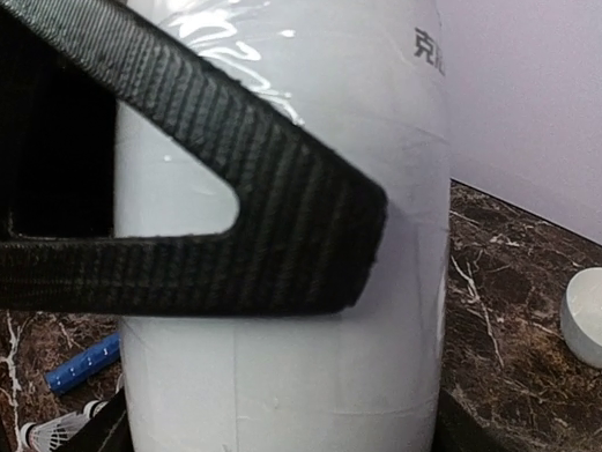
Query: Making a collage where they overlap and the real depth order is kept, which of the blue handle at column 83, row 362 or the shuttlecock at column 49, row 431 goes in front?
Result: The shuttlecock.
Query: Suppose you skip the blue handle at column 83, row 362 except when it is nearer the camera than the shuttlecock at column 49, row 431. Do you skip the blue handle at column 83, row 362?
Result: Yes.
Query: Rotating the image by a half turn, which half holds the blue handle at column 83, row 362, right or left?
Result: Right.
